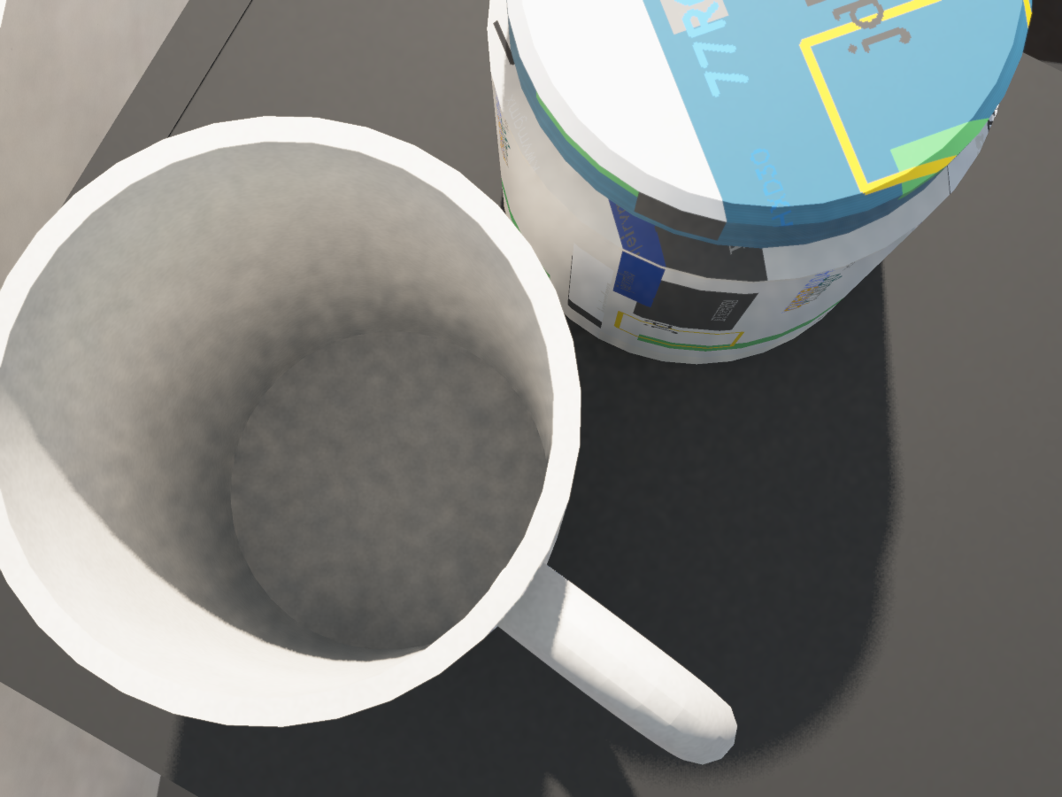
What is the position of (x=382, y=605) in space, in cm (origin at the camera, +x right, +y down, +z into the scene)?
(-2.9, 4.0, 24.9)

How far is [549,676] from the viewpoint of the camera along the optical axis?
0.251m

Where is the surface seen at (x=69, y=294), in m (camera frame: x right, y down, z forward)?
(-0.056, -0.013, 0.155)

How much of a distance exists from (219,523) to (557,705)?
7.4 cm

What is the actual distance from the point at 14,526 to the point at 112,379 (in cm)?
4.0

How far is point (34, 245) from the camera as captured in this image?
0.479 ft

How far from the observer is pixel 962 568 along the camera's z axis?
253 millimetres

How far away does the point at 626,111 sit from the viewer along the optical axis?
0.168 metres

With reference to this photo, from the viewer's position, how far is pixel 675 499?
0.255 meters

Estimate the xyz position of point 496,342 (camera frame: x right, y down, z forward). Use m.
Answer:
(-0.006, -0.010, 0.220)

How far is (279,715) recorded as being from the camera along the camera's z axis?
0.453ft

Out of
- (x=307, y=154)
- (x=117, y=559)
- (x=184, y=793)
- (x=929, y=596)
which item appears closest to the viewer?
(x=307, y=154)

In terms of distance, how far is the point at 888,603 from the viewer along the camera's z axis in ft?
0.827

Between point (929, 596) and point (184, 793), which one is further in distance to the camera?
point (184, 793)

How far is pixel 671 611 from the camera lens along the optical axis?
252mm

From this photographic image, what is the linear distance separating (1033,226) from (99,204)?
0.633 ft

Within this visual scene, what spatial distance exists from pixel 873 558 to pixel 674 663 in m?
0.107

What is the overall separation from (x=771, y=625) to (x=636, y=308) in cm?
7.5

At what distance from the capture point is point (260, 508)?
252 mm

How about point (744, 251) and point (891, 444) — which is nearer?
point (744, 251)

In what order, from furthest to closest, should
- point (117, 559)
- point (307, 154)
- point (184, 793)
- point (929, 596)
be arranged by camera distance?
point (184, 793)
point (929, 596)
point (117, 559)
point (307, 154)

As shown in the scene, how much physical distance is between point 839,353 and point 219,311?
4.96 inches
